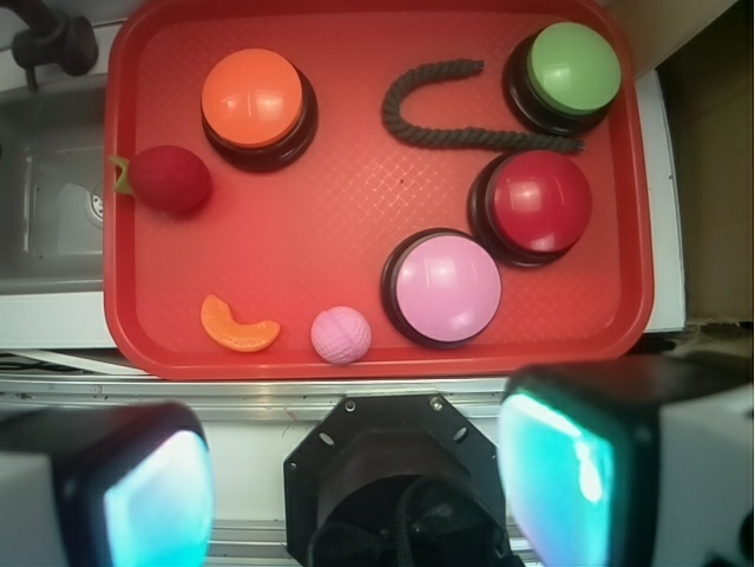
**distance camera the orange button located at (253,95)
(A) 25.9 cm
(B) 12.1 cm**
(A)

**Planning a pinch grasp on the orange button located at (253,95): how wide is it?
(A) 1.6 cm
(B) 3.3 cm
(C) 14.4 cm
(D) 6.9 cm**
(D)

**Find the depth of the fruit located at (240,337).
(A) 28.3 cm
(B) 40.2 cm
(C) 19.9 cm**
(A)

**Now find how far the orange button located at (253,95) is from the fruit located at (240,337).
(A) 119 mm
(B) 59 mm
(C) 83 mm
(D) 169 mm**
(D)

